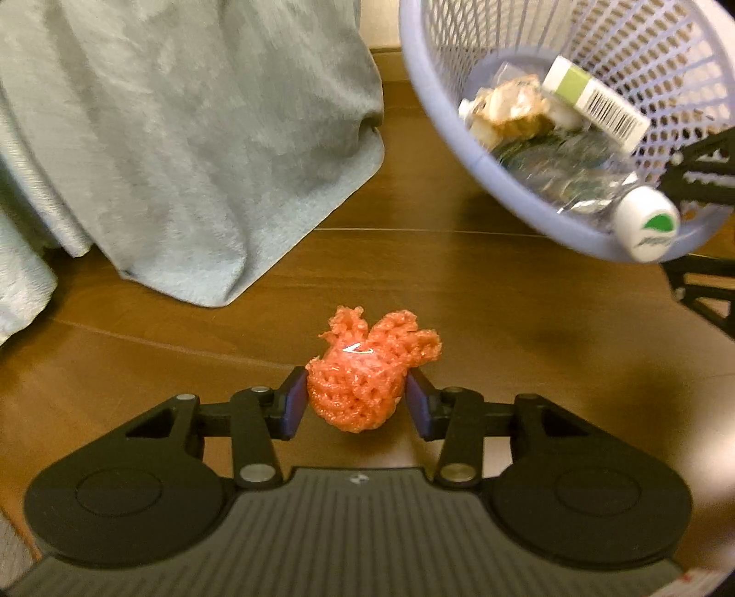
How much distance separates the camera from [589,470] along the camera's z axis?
5.1 cm

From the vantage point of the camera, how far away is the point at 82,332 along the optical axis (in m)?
0.291

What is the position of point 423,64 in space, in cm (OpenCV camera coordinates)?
(3.2, -12.1, 15.1)

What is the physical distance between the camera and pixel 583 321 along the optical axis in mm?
218

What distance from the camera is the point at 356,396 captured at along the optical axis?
0.124 meters

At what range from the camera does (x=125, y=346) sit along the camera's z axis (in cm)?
27.0

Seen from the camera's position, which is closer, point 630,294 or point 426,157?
point 630,294

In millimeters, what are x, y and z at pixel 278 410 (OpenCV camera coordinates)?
(-26, 38, 97)

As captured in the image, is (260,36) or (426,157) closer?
(260,36)

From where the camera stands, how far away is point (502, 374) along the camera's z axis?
20.8cm

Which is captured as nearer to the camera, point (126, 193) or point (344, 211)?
point (126, 193)

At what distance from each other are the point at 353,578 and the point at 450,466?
0.109 feet

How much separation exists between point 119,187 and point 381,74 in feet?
1.653

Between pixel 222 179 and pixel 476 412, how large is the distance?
9.73 inches

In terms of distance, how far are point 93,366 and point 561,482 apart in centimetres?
38.6

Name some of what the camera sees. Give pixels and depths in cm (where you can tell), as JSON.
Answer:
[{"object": "basket", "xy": [440, 120]}, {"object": "orange foam net", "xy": [359, 381]}, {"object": "grey-green blanket", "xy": [183, 137], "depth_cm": 20.4}]

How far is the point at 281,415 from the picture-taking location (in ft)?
0.313

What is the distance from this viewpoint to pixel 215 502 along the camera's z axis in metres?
0.048
